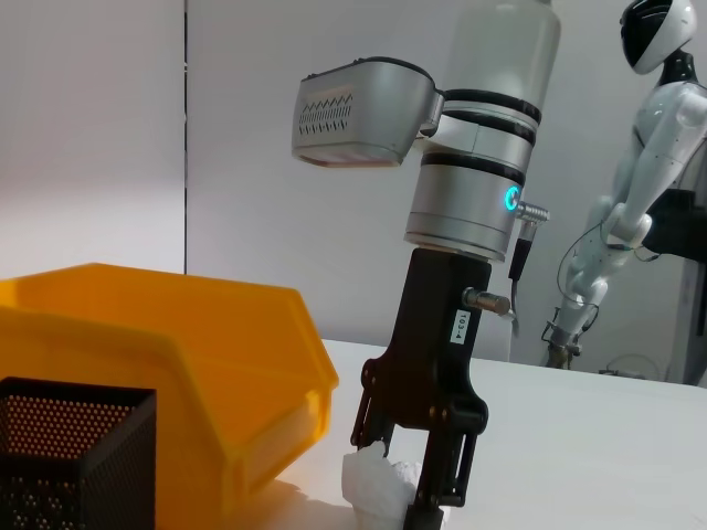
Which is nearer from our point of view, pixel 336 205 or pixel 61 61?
pixel 61 61

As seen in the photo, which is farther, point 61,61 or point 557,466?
point 61,61

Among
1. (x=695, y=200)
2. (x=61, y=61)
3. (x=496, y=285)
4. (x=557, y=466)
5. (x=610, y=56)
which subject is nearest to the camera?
(x=557, y=466)

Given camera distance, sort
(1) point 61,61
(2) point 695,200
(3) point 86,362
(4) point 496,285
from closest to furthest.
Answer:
(3) point 86,362, (1) point 61,61, (4) point 496,285, (2) point 695,200

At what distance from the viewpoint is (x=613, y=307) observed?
7.865 ft

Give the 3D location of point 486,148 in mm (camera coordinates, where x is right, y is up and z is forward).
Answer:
(66, 57, 320)

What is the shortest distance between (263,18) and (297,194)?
0.200 metres

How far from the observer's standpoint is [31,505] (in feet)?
0.783

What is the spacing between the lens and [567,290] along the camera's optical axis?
6.097 feet

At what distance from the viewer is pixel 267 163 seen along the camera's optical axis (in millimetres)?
786

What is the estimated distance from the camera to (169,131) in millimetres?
764

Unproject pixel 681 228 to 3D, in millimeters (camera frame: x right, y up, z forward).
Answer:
(892, 107, 1813)

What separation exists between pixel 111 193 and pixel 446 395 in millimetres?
466

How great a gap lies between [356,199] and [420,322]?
446 mm

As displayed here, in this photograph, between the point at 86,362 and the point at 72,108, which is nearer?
the point at 86,362

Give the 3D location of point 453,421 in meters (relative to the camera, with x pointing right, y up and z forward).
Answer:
(0.051, -0.073, 0.320)

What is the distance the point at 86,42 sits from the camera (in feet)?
2.023

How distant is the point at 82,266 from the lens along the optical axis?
20.32 inches

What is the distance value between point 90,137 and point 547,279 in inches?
83.90

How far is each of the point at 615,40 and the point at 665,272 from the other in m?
0.821

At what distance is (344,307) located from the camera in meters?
0.795

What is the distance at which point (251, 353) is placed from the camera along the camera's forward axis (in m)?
0.474

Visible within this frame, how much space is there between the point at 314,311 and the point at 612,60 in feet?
6.538
